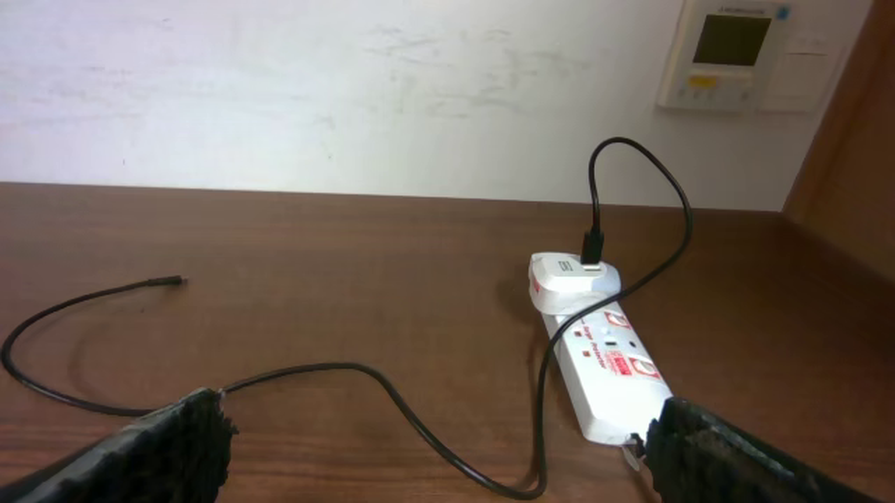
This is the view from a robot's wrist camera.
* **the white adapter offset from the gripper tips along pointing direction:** 163 millimetres
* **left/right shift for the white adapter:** 116 millimetres to the right
